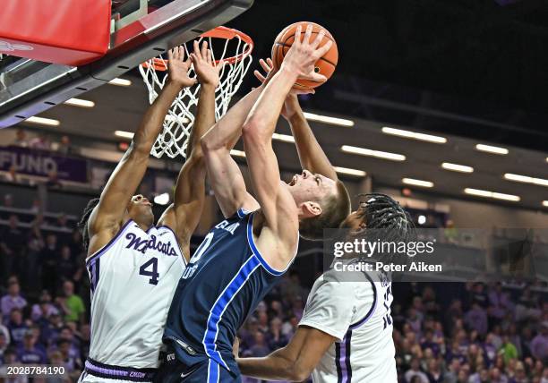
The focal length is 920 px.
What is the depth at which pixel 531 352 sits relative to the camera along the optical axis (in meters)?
16.0

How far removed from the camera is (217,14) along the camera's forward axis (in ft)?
12.7

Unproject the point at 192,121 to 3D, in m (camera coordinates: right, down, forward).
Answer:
(-0.48, -0.42, 5.43)

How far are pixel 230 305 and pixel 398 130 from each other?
15.3 metres

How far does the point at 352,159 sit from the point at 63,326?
10.1m

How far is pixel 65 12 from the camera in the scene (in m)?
4.38

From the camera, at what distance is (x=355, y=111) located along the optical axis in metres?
17.8

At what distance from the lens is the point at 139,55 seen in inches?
166

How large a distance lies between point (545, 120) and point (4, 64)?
50.4 feet

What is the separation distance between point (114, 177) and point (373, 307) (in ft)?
4.53

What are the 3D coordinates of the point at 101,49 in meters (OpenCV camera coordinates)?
(-0.82, -0.68, 4.38)

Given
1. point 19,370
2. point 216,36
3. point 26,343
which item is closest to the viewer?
point 216,36

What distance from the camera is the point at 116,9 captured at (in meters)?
4.50

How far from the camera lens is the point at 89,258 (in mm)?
4348

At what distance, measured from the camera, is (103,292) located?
14.1ft

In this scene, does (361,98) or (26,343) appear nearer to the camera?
(26,343)

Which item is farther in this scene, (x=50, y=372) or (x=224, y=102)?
(x=50, y=372)

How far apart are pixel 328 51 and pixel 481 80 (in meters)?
13.2

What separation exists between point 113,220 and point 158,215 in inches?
350

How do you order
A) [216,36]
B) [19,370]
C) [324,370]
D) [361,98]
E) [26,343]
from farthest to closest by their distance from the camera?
[361,98] → [26,343] → [19,370] → [216,36] → [324,370]

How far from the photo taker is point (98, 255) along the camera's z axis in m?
4.34

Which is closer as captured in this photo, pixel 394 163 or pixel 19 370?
pixel 19 370

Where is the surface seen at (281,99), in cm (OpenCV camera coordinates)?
(3, -38, 380)
